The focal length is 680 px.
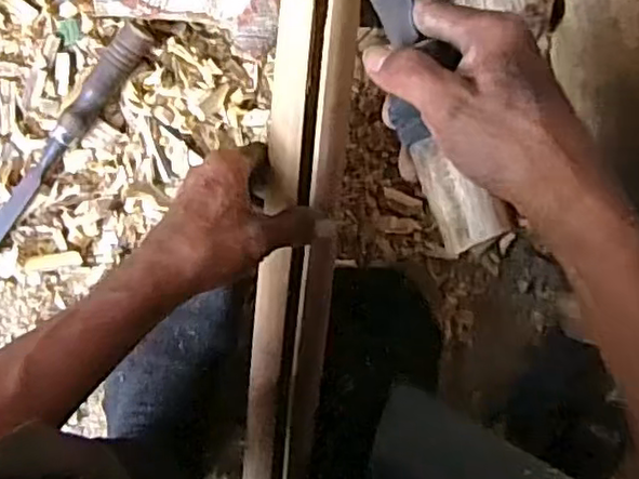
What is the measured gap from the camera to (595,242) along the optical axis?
35.3 cm

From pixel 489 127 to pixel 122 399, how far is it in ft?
1.16

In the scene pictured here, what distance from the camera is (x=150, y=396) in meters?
0.53

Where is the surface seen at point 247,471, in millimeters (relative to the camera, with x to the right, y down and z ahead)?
(-62, 185, 573)

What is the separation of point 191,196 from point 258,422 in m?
0.20

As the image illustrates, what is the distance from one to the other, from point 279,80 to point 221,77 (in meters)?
0.07

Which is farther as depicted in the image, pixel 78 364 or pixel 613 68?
pixel 613 68

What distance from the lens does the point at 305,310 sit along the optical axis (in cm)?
51.2

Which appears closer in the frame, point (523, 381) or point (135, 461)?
point (135, 461)

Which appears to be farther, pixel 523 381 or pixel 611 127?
pixel 523 381

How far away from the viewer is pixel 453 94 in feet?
1.15

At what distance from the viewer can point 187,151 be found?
0.53 meters

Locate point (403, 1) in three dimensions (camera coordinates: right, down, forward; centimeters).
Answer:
(4.7, -13.7, 39.5)

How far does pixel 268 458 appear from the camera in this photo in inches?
21.83

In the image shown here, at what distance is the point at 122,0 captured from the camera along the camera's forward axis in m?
0.46

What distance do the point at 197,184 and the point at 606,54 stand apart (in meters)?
0.30

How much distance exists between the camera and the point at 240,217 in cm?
44.2

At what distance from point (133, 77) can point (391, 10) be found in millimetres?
218

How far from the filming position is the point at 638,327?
0.36 metres

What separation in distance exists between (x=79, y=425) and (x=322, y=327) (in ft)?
0.77

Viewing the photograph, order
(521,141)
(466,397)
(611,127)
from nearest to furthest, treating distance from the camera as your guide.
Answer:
(521,141), (611,127), (466,397)

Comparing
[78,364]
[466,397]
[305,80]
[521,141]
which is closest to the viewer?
[521,141]

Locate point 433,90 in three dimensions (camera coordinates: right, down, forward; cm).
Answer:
(5.5, -7.6, 35.6)
